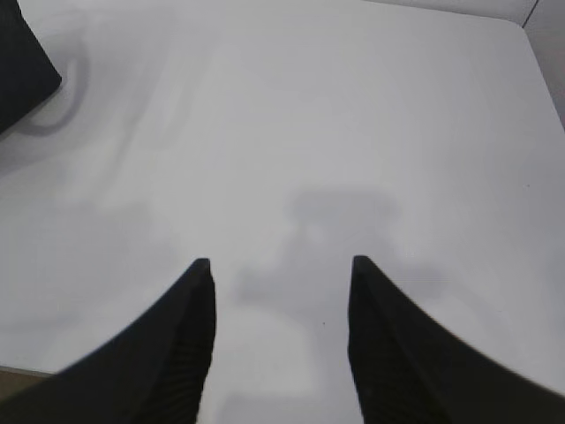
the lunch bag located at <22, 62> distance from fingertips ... 44.8 cm
